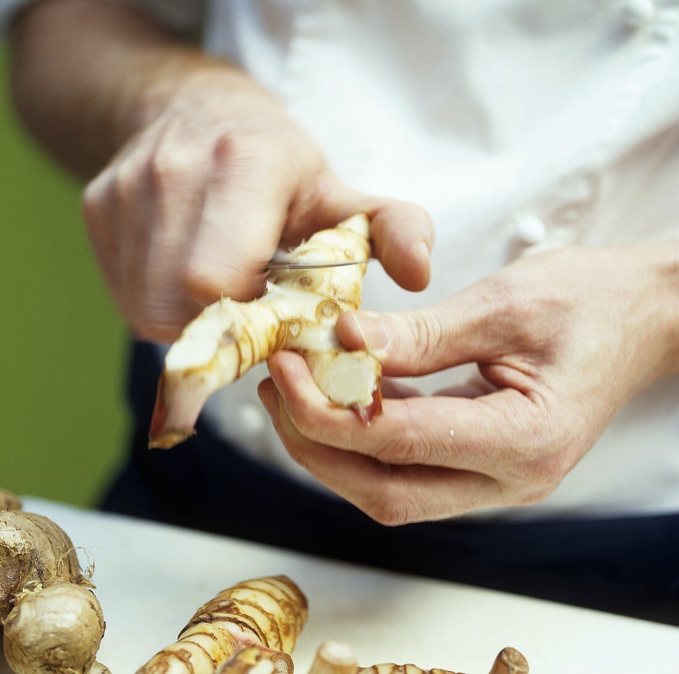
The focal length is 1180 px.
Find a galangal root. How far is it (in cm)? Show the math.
Pixel: (275, 331)
Opposite edges: (150, 422), (368, 257)
Apparent size = sqrt((368 - 150)**2 + (422 - 257)**2) = 273 px
Physical size ~ 10.7 cm
Depth = focal length * physical size / apparent size = 1180 * 10.7 / 273 = 46.2 cm
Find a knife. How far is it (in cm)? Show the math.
Pixel: (309, 264)
Opposite edges: (264, 265), (368, 261)
Apparent size = sqrt((368 - 264)**2 + (265 - 261)**2) = 104 px
Physical size ~ 4.3 cm
Depth = focal length * physical size / apparent size = 1180 * 4.3 / 104 = 48.8 cm
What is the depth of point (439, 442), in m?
0.468
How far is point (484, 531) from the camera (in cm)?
62.4
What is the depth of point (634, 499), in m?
0.613
